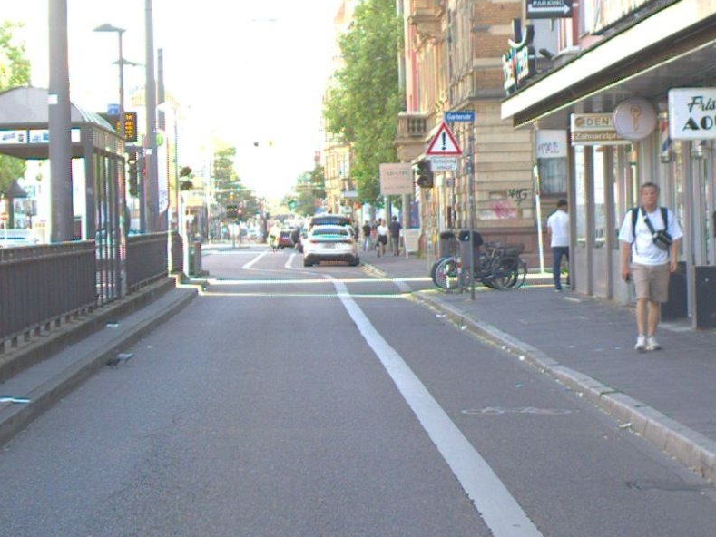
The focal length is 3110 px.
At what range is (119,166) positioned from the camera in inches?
1668

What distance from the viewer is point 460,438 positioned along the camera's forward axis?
20.9 meters

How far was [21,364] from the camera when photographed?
25933 mm

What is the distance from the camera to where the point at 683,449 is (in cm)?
1995

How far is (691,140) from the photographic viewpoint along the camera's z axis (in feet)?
130

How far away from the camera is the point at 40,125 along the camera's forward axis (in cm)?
4228

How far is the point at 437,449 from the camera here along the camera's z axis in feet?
64.8

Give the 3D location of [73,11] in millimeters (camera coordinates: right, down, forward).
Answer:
(-3642, -3281, 39865)

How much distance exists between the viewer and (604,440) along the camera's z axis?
20799 millimetres

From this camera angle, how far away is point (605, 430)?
21.7 metres
